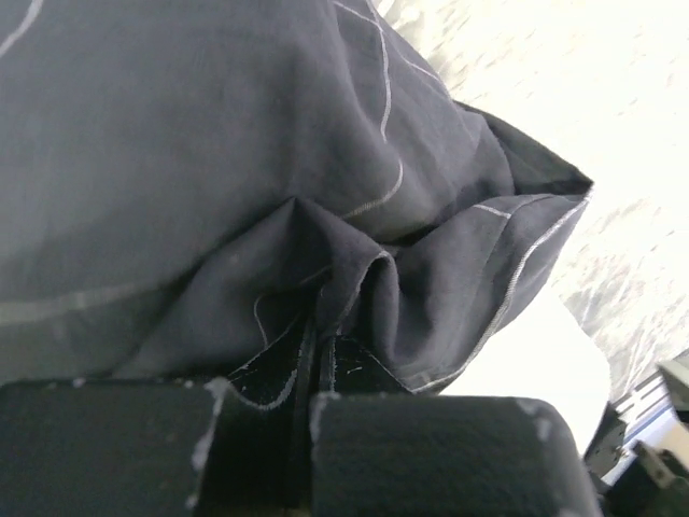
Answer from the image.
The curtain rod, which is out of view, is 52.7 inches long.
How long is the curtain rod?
The curtain rod is 52.7 inches long.
Work out how far pixel x=251, y=301 is from the camera's viewpoint. I need it in centimeters. Roughly is fine. Number only.
14
depth of the spot at x=323, y=163
I need it in centimeters. Roughly is fine. Number only.
14
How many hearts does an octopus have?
Three
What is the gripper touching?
Dark grey fabric
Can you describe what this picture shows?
A close-up of black gripper jaws at a piece of crumpled dark grey cloth with pale stitched lines, with a light mottled surface behind it.
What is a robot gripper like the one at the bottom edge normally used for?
Grasping and moving objects
Work out whether pixel x=407, y=497 or pixel x=364, y=145 is the more distant one.
pixel x=364, y=145
